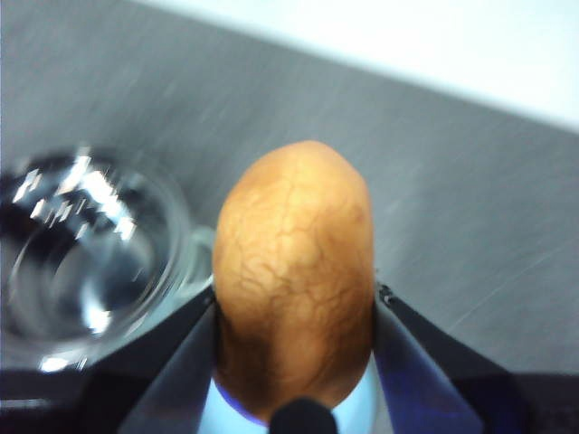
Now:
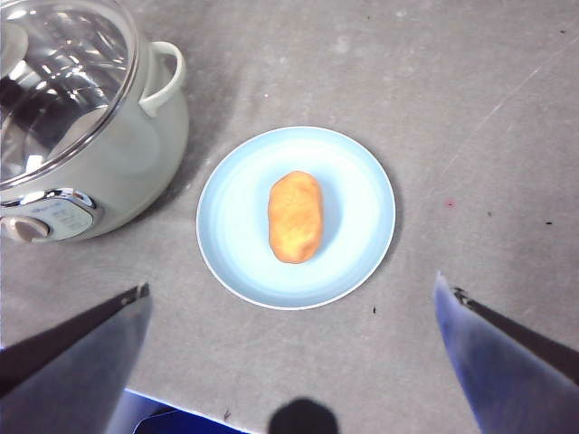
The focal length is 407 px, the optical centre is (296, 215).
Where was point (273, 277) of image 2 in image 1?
out of view
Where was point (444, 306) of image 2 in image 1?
on the gripper
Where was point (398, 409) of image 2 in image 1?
out of view
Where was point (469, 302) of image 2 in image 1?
on the gripper
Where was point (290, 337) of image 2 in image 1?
out of view
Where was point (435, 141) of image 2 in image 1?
hidden
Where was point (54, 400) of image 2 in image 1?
on the gripper
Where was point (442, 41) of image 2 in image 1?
[422, 243]
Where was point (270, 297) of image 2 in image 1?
out of view
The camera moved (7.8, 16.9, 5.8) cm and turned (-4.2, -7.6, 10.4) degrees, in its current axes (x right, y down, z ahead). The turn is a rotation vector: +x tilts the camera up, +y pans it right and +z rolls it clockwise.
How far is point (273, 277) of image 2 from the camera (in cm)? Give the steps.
Same point in image 1: out of view, so can't triangulate
Depth ≈ 40.2 cm
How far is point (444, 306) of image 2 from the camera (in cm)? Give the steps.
Same point in image 1: it moves with the camera, so can't triangulate
Depth ≈ 12.2 cm
